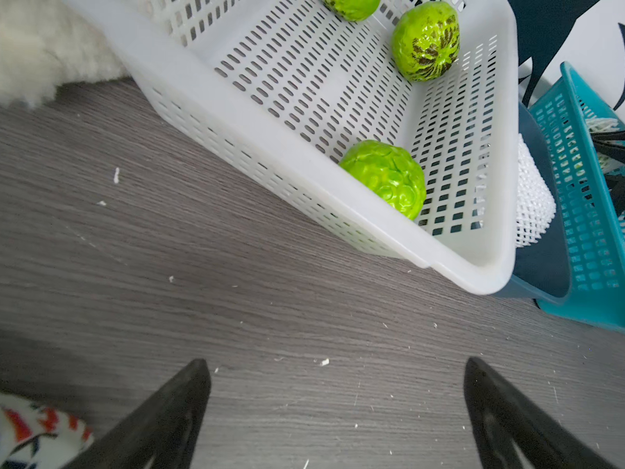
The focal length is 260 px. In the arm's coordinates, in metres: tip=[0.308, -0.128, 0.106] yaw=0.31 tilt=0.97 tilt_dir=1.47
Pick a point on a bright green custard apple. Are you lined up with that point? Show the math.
Bright green custard apple: pixel (383, 165)
Going straight down, the gripper lands at: (260, 360)
Gap right in the picture ≈ 0.052 m
Gap up in the picture ≈ 0.113 m
Picture right, in the arm's axes = (cos(yaw), sin(yaw)) = (cos(0.31), sin(0.31)) = (0.952, 0.305)
Picture up, in the arm's axes = (-sin(yaw), cos(yaw)) = (-0.305, 0.952)
Move = gap right · picture right + gap up · picture up = 0.052 · (0.952, 0.305) + 0.113 · (-0.305, 0.952) = (0.015, 0.123) m
Target = tip + move = (0.308, -0.128) + (0.015, 0.123) = (0.323, -0.005) m
Distance to move = √(0.015² + 0.123²) = 0.124 m
Lined up (within 0.02 m)? 0.124 ≥ 0.02, so no
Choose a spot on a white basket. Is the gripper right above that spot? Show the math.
White basket: pixel (276, 82)
Going straight down, the gripper lands at: (260, 360)
Gap right in the picture ≈ -0.010 m (measured parallel to the ground, though from here the point appears right of the landing spot)
Gap up in the picture ≈ 0.211 m
Picture right, in the arm's axes = (cos(yaw), sin(yaw)) = (cos(0.31), sin(0.31)) = (0.952, 0.305)
Picture up, in the arm's axes = (-sin(yaw), cos(yaw)) = (-0.305, 0.952)
Move = gap right · picture right + gap up · picture up = -0.010 · (0.952, 0.305) + 0.211 · (-0.305, 0.952) = (-0.074, 0.198) m
Target = tip + move = (0.308, -0.128) + (-0.074, 0.198) = (0.234, 0.070) m
Distance to move = √((-0.074)² + 0.198²) = 0.211 m
Lined up (within 0.02 m)? 0.211 ≥ 0.02, so no
